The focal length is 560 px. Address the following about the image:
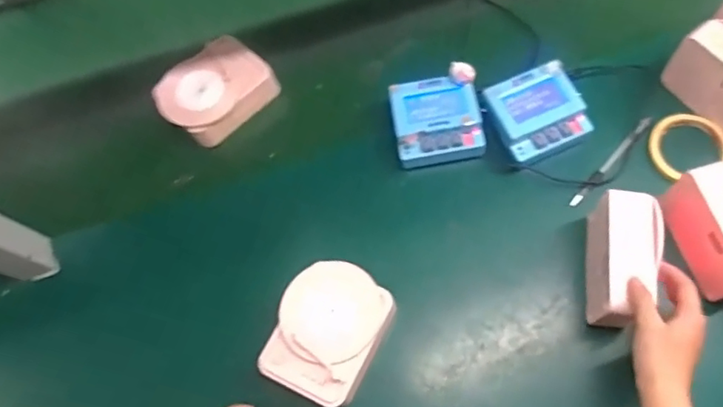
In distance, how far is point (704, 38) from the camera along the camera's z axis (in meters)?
0.576

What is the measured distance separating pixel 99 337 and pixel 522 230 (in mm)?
567

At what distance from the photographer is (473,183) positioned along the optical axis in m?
0.669

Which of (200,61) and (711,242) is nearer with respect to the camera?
(711,242)

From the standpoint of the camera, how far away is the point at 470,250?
658 millimetres

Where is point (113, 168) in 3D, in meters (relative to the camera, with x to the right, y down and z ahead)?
(-0.326, -0.049, 0.804)

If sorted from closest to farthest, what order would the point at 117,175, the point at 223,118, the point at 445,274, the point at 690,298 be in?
the point at 690,298, the point at 445,274, the point at 223,118, the point at 117,175

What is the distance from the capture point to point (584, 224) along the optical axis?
0.621 m

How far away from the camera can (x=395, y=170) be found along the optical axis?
2.265ft

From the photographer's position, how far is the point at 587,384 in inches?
23.51

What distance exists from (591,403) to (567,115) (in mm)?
326

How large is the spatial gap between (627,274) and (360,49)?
0.453 metres

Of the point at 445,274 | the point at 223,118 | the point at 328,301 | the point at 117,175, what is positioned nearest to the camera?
the point at 328,301

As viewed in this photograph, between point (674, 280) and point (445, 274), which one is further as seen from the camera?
point (445, 274)

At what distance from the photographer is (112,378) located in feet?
2.731

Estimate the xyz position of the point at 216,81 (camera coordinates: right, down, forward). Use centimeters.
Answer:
(-17.8, -15.5, 72.8)

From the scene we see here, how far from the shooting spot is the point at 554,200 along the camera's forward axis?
641 millimetres

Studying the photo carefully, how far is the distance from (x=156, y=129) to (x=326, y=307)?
40.2 cm

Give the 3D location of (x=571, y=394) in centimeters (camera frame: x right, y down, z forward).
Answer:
(23.3, 21.1, 60.0)

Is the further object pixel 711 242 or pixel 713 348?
pixel 713 348

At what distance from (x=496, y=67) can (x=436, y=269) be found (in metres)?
0.268

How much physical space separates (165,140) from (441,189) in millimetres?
404

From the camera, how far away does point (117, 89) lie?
82.5cm
